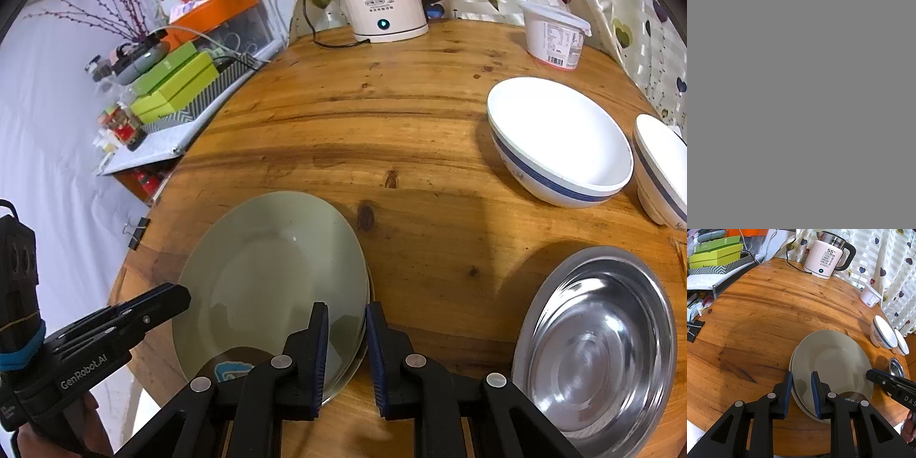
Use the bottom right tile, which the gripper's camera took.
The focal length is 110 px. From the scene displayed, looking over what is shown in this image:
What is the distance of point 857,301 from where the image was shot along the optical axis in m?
0.430

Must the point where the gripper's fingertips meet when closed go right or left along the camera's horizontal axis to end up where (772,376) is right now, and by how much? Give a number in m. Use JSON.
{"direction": "left", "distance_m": 0.041}

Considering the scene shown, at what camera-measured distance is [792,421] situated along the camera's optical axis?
0.119 metres

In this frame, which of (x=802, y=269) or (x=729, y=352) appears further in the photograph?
(x=802, y=269)

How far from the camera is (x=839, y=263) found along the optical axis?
0.461m

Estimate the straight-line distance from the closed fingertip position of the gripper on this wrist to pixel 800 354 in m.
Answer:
0.028

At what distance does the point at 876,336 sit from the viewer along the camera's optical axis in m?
0.242

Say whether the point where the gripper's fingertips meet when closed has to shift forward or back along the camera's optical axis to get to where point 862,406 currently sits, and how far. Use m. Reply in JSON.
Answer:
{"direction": "back", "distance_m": 0.071}

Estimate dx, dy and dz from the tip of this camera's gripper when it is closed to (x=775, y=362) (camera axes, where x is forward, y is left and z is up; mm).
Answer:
(30, 38, 9)

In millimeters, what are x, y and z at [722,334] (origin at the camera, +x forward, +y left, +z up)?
(152, 137, 16)

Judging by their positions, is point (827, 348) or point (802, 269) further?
point (802, 269)

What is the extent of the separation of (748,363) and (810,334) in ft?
0.338

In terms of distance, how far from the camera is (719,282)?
240 mm

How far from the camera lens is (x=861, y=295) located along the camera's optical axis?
0.458m

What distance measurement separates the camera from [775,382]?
0.144m

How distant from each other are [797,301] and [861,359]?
0.201 meters

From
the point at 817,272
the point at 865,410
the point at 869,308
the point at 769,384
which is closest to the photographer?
the point at 865,410

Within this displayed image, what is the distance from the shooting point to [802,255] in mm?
478

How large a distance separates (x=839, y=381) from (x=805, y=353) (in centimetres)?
6.9

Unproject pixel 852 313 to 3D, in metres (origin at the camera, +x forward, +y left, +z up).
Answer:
(0.328, -0.171, 0.101)

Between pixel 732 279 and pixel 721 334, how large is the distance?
33.2 cm

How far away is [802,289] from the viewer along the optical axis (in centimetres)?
30.6

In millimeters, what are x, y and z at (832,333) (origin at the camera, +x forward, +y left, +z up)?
(184, -55, 18)

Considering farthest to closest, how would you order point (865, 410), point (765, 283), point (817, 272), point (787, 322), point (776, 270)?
1. point (817, 272)
2. point (776, 270)
3. point (765, 283)
4. point (787, 322)
5. point (865, 410)

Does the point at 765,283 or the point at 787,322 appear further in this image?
the point at 765,283

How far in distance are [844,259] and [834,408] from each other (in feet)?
2.213

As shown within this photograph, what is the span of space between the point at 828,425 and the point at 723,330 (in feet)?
0.779
